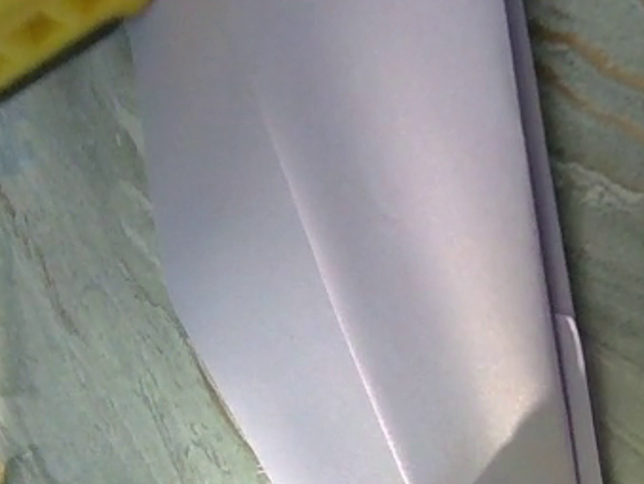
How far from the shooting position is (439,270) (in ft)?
0.269

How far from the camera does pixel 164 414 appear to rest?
0.171 meters

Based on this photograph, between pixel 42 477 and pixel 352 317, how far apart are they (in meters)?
0.232

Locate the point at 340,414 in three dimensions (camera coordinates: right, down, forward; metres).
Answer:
(0.003, 0.025, 0.106)

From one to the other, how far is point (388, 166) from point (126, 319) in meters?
0.111

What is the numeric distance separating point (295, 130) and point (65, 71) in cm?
10.2

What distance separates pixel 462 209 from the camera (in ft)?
0.254

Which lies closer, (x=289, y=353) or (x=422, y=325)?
(x=422, y=325)

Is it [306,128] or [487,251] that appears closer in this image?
[487,251]

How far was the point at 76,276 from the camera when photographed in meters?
0.205

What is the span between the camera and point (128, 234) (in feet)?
0.551

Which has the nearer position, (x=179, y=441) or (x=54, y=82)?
(x=179, y=441)

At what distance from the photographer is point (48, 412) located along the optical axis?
0.260 metres

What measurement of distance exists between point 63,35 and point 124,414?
0.333 feet

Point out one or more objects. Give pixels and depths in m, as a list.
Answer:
- paper (352, 185): 0.092 m

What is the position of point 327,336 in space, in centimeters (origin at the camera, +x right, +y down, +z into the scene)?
(0.1, 1.3, 10.5)

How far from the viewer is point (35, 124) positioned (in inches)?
8.29

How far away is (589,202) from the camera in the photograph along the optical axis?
0.068 metres
